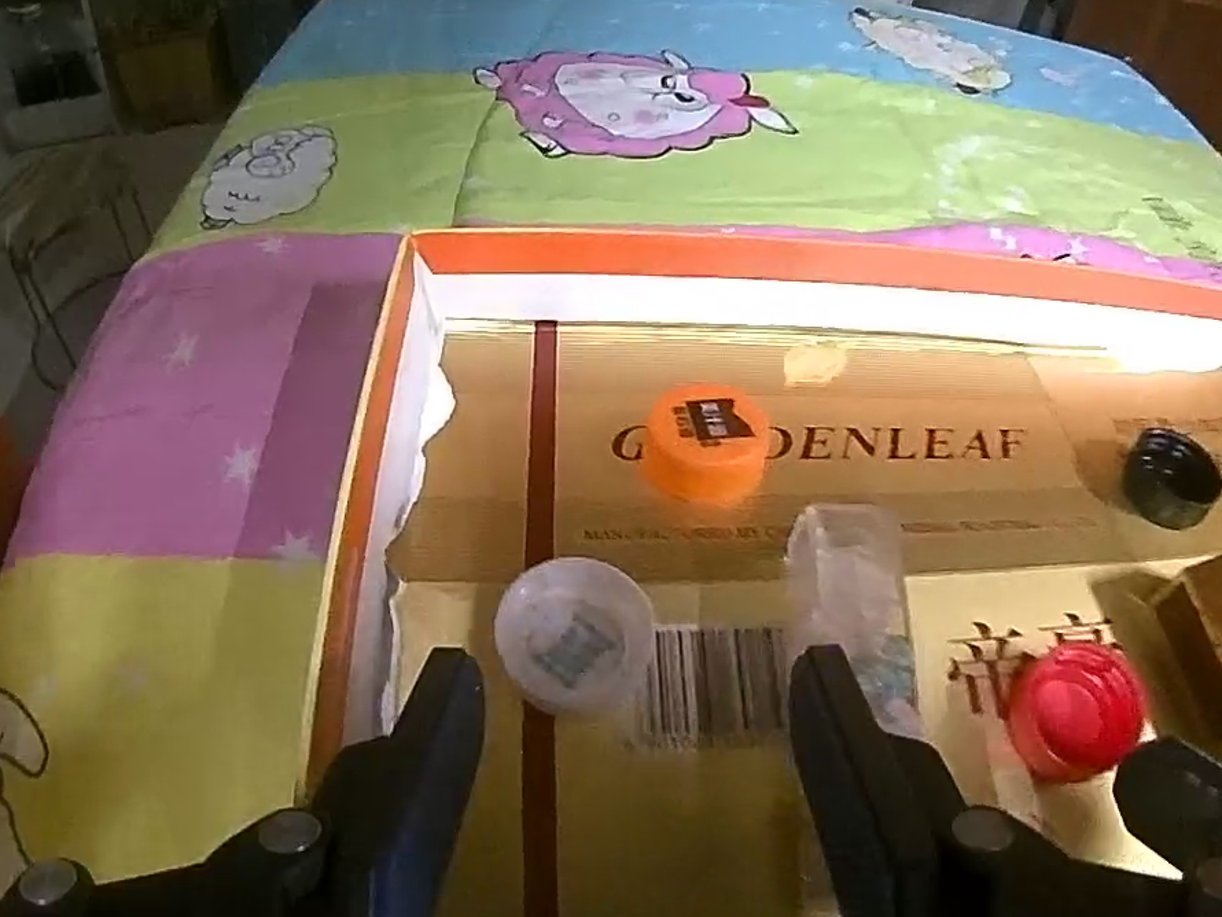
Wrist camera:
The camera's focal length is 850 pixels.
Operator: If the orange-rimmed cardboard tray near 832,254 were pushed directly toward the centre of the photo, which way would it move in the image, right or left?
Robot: left
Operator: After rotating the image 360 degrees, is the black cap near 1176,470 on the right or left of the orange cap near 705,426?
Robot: right
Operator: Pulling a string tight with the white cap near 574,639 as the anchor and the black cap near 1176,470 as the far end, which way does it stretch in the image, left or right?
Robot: right
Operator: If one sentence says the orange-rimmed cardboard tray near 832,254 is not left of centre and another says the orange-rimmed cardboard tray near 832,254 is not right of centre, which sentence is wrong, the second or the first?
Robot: the second
